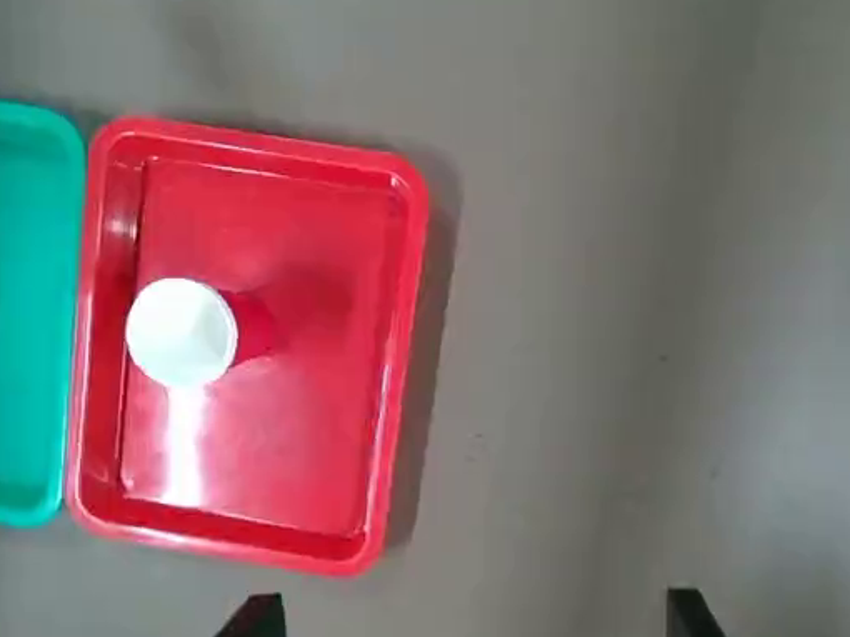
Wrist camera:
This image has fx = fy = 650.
est. length of the red cup located at (187,334): 0.108 m
the red cup located at (187,334) measured width: 0.067 m
farther from camera (the red tray located at (317,467) vs the red cup located at (187,334)): the red tray
